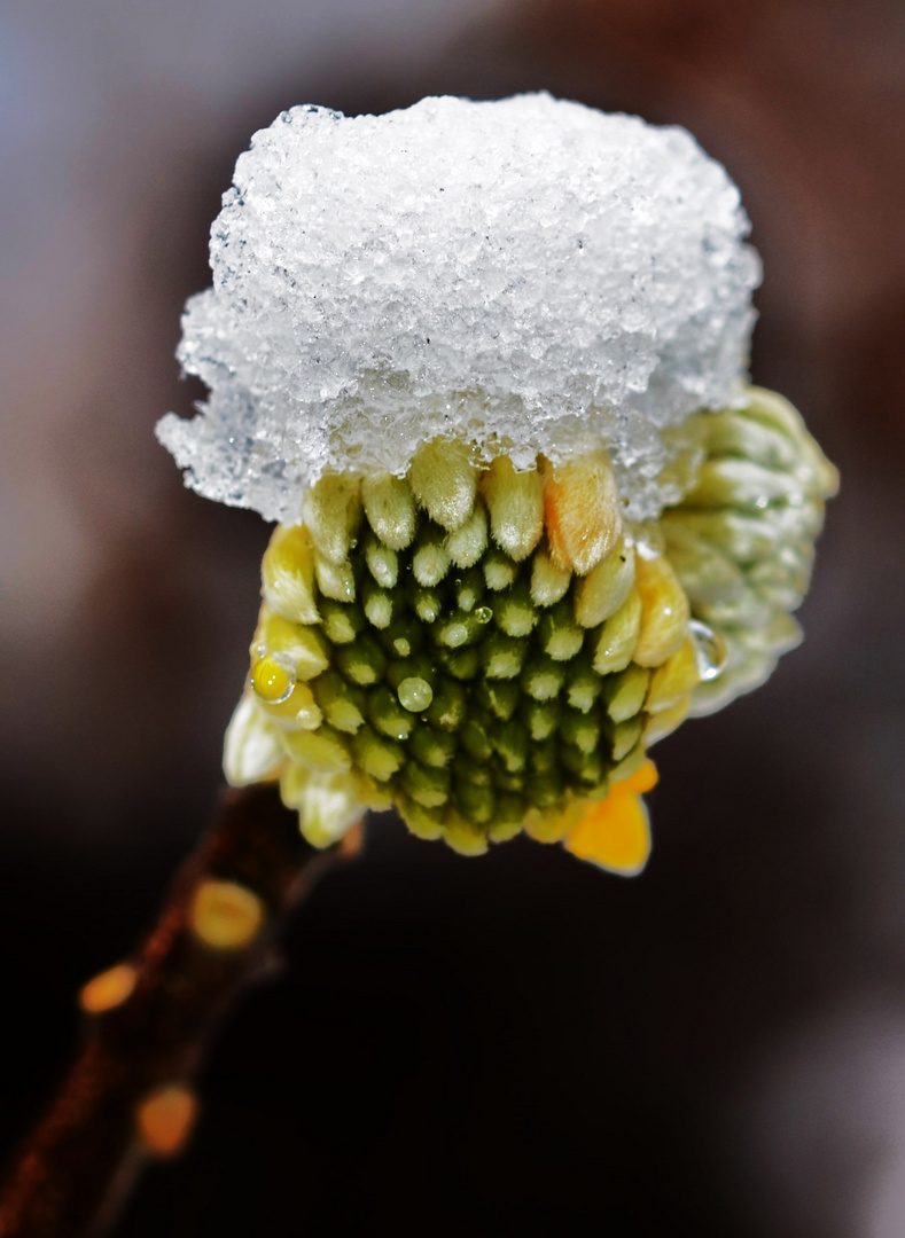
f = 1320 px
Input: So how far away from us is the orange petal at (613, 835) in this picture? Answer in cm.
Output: About 8.8 cm from the camera.
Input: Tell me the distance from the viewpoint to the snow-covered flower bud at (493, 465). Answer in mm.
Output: I'd say 74 mm.
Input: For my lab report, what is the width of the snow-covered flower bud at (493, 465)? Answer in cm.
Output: About 3.5 cm across.
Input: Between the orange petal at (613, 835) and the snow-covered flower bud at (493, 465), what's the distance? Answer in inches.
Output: The distance is about 1.1 in.
